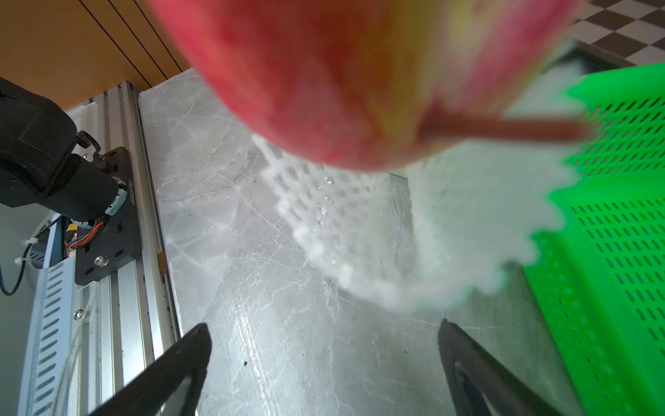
Operator: In the gripper's frame, what is the left/right and up/down move toward the bright green basket at column 596, row 276? Give it in millimeters. Just the number. Count right and down as positive.
Robot: [+121, -14]
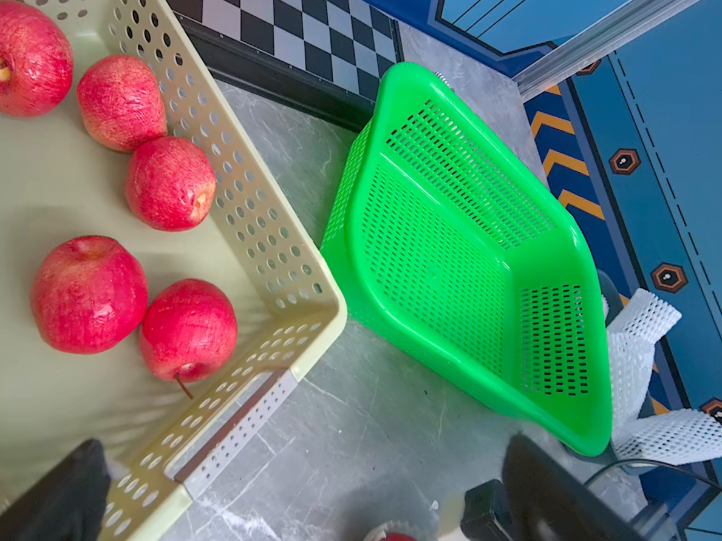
Operator: In the gripper's frame, what is the left/right and up/down move toward the bare red apple at column 15, row 57? Give it in millimeters. Just the number. Positive means right and down.
Robot: [-171, -64]
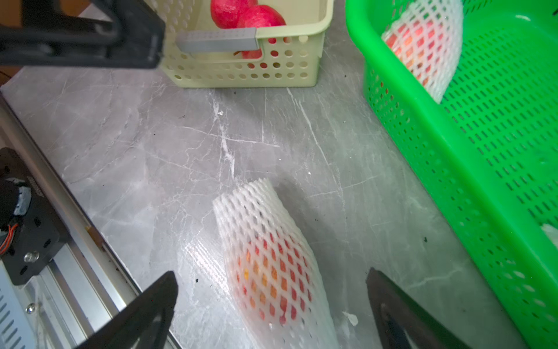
Operator: In the gripper's frame, what is the left/right and up/down move toward the green basket at column 500, row 106? Give it in millimeters. Just the number. Use signs: + is right and down.
Robot: [+225, -55]
